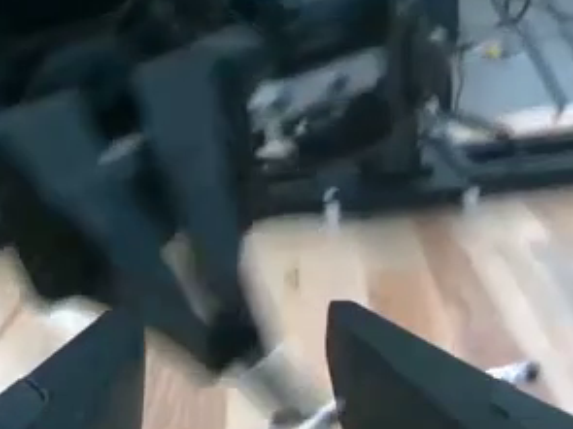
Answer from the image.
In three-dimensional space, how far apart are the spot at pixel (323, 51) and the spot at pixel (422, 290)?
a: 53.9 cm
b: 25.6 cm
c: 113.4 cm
b: 25.6 cm

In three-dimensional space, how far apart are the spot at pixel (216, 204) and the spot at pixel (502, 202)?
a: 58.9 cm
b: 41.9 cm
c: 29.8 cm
b: 41.9 cm

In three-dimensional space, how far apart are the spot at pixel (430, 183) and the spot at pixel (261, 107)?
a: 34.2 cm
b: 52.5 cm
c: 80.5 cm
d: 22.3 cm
a: 34.2 cm

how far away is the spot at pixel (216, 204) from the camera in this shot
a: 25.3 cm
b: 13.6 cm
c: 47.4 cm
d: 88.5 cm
b: 13.6 cm

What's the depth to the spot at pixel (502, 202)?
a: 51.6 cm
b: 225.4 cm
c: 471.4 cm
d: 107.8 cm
a: 51.6 cm

